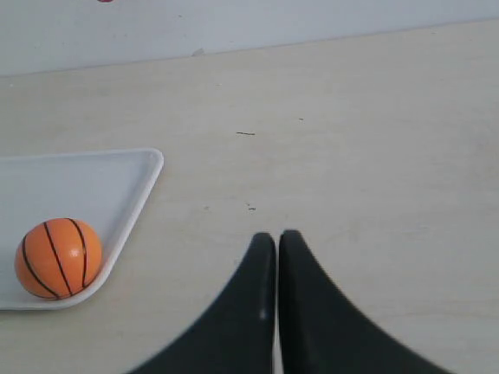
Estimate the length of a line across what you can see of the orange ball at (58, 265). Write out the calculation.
Real span ≈ 6.0 cm
Edge pixels: (58, 218), (58, 299)
Span in pixels = 299 - 218 = 81 px
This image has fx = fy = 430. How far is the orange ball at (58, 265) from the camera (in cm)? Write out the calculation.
Depth = focal length × real span / span in pixels = 430 × 6.0 / 81 = 31.9 cm
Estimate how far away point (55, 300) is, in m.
0.328
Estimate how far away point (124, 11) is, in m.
0.664
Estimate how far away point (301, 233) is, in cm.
34.8
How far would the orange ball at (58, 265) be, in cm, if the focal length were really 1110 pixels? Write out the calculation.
Depth = focal length × real span / span in pixels = 1110 × 6.0 / 81 = 82.2 cm
